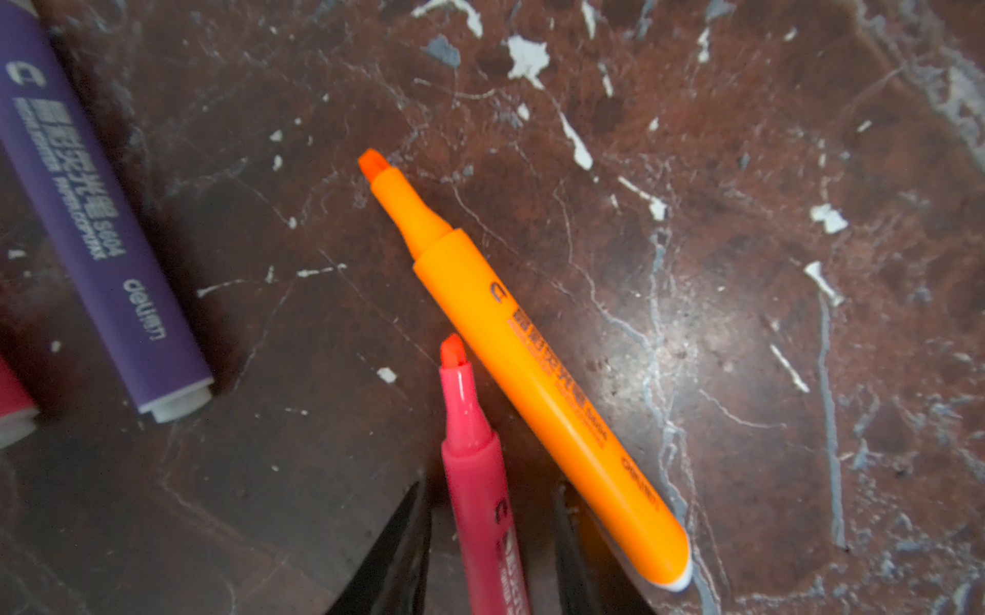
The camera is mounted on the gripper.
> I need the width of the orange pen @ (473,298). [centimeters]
My estimate is 1.5 cm.
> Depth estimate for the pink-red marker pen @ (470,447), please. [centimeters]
The camera is 8.4 cm from the pink-red marker pen @ (470,447).
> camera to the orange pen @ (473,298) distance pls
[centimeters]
Looks like 7.9 cm.
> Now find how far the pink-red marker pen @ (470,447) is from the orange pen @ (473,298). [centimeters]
roughly 3.5 cm
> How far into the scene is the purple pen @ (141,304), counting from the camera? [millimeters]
Around 86 mm.
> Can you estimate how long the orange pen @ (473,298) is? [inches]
Best guess, 4.8 in.
